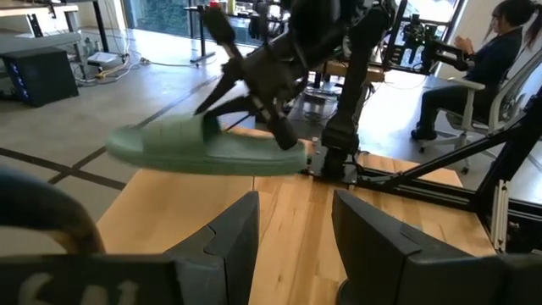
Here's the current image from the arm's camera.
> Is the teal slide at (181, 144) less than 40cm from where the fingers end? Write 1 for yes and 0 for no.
1
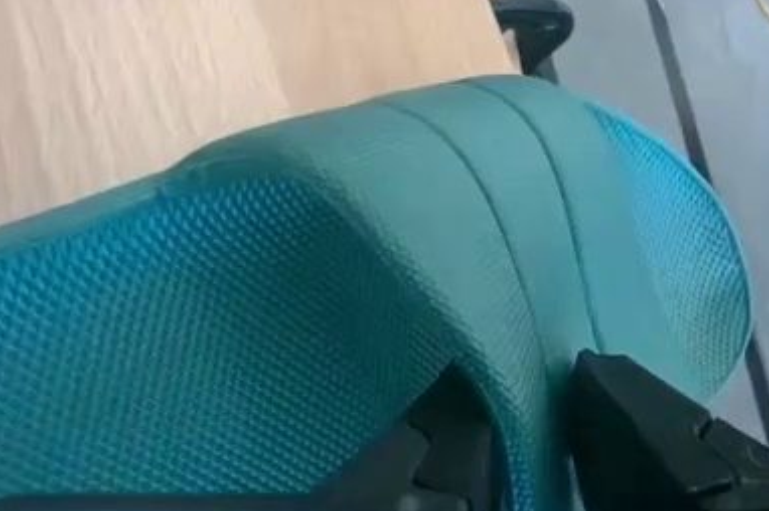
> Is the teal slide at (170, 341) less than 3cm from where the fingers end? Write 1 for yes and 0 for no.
0
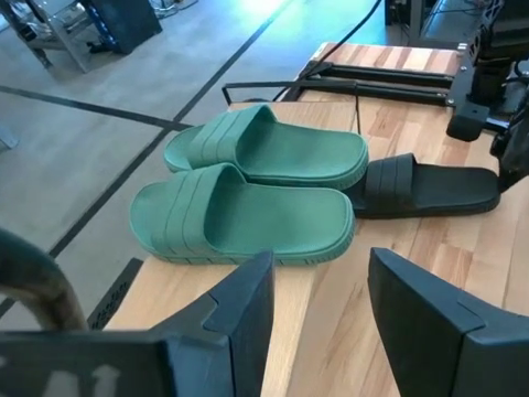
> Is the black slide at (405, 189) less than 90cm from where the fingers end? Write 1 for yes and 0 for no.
1
